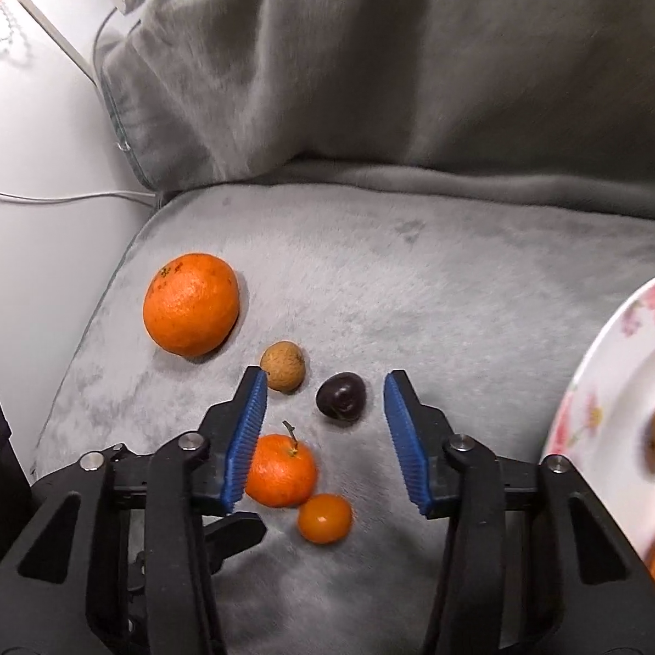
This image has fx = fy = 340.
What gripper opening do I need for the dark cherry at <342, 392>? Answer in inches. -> 0.9
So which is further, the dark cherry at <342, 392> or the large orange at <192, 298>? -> large orange
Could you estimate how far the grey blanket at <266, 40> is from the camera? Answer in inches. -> 6.0
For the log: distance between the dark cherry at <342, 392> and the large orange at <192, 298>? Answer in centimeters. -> 11.1
